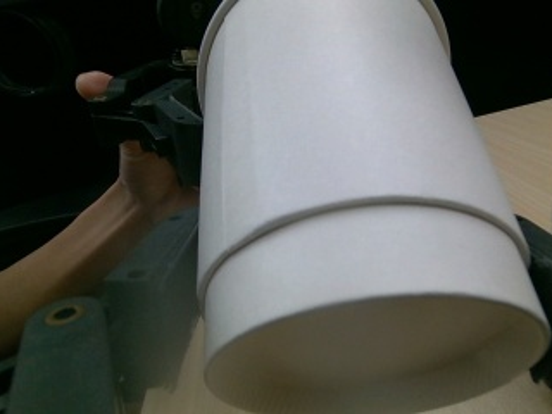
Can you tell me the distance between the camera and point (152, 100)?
14.5 centimetres

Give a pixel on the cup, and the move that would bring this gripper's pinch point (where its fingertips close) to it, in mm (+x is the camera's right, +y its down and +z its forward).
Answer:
(330,130), offset (-10, -18, -55)

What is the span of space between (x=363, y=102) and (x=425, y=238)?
0.079 feet

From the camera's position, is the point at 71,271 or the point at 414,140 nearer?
the point at 414,140

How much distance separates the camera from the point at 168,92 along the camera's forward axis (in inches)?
6.19

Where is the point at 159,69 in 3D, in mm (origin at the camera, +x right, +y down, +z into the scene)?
(-58, -69, 193)

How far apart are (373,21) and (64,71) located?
44.58 inches

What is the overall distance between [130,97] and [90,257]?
12.6cm

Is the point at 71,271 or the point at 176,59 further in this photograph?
the point at 71,271

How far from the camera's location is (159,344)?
0.217 ft

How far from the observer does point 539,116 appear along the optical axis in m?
0.446

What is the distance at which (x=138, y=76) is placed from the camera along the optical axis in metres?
0.178

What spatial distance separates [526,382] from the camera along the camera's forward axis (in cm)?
16.1

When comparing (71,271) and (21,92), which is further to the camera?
(21,92)

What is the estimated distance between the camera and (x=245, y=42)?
7.5 centimetres

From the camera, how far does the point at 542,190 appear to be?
298 millimetres

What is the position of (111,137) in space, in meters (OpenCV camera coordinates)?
(-0.068, -0.029, 0.162)
